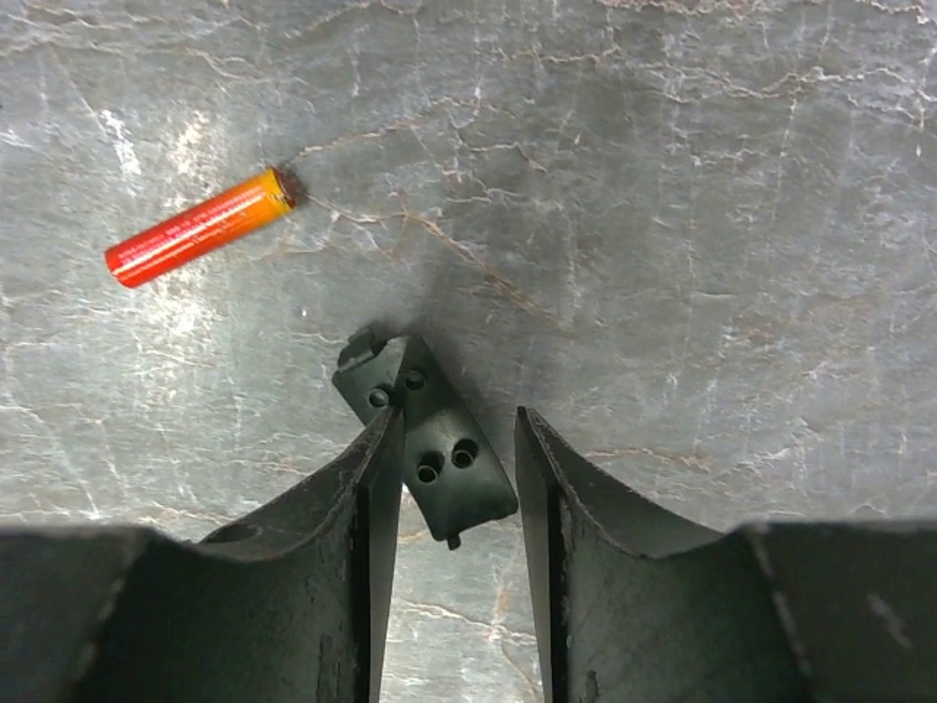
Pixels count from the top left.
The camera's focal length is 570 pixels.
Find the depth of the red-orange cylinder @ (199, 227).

The depth is 12.5 cm.

